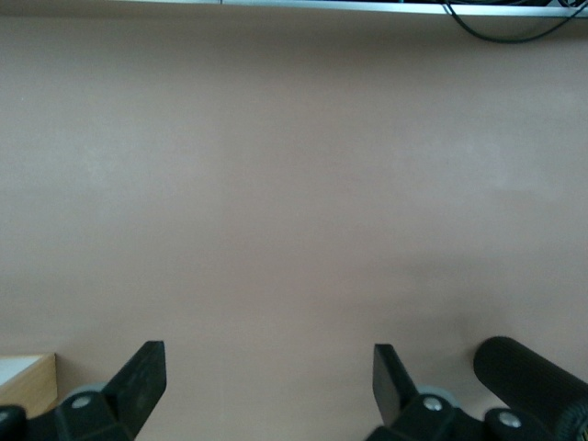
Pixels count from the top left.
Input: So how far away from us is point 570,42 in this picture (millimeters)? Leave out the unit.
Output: 582
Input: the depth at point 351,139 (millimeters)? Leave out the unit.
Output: 572
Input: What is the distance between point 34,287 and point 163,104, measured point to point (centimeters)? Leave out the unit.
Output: 35.5
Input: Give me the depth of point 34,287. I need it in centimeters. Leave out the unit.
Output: 56.0
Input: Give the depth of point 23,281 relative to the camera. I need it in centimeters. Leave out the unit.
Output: 55.9
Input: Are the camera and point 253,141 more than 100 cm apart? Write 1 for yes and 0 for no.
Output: 0
